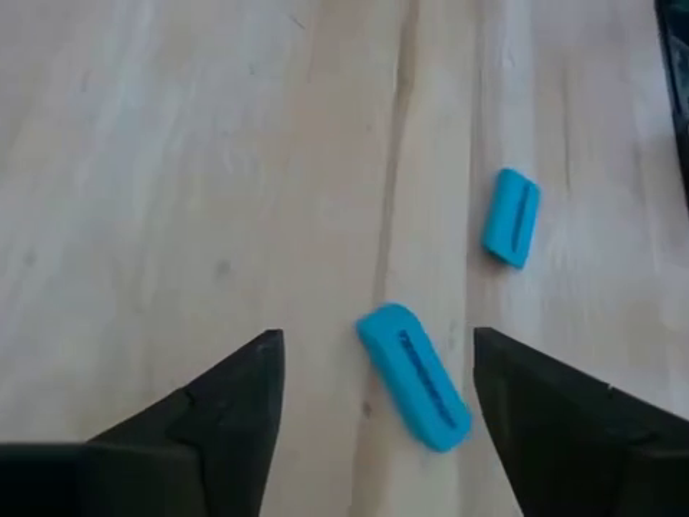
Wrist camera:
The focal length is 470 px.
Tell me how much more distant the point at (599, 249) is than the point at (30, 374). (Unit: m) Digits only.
0.131
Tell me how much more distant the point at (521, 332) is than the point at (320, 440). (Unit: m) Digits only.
0.056
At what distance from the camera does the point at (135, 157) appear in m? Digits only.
0.167
